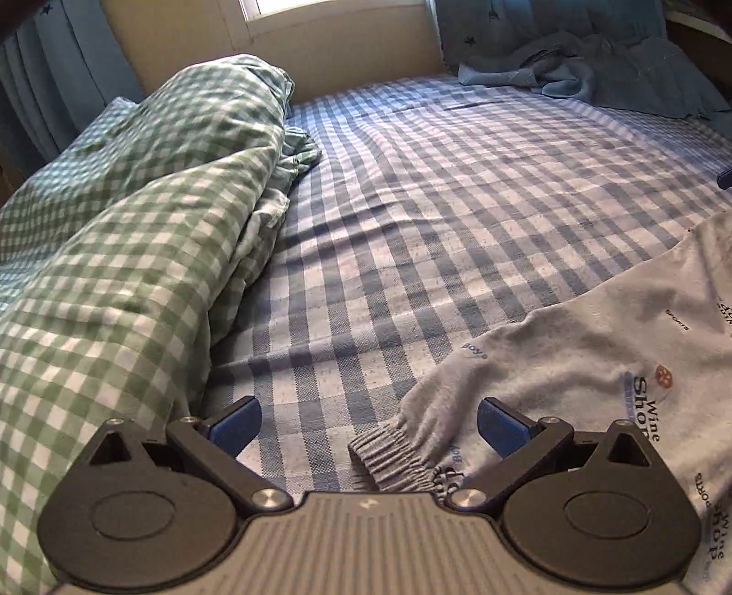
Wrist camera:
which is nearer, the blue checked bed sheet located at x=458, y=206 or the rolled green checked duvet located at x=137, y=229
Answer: The rolled green checked duvet, I think.
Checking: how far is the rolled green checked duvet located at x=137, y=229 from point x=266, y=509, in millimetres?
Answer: 229 millimeters or so.
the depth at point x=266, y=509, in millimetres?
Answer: 56 millimeters or so.
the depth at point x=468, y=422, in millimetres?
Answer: That's 183 millimeters.
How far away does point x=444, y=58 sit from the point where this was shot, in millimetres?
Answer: It's 726 millimeters away.
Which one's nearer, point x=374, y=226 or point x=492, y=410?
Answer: Point x=492, y=410 is nearer the lens.
